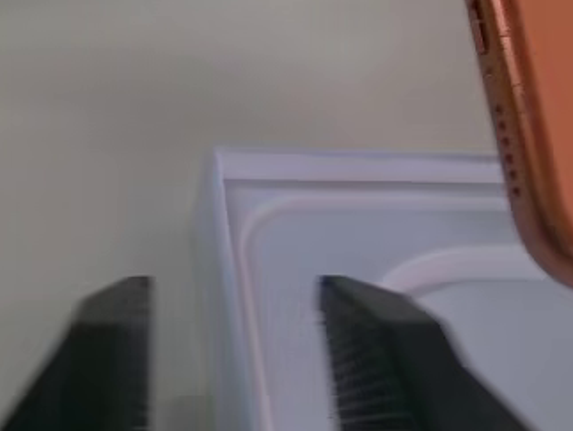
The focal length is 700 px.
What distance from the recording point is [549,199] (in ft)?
0.321

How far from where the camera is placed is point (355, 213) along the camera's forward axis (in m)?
0.136

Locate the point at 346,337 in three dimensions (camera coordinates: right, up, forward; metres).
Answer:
(0.007, -0.015, 0.087)

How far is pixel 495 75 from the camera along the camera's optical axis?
100 mm

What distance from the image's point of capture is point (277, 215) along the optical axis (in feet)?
0.432

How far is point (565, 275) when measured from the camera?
100 millimetres

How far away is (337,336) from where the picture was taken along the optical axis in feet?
0.298

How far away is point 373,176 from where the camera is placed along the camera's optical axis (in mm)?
151

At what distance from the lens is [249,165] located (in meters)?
0.142

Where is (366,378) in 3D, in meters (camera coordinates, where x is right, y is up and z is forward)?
(0.009, -0.018, 0.080)

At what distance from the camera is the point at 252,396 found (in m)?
0.116
